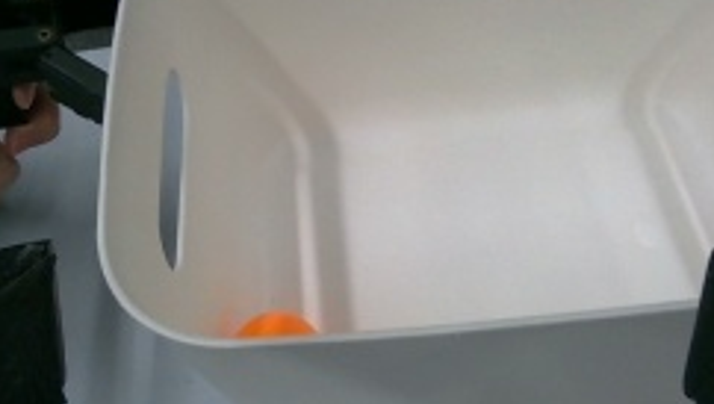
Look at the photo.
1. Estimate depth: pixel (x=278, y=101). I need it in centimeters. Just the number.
32.9
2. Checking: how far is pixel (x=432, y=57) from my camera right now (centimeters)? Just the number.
32.3
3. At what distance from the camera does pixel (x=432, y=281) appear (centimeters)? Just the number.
30.8
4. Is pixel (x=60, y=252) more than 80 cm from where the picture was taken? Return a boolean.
false
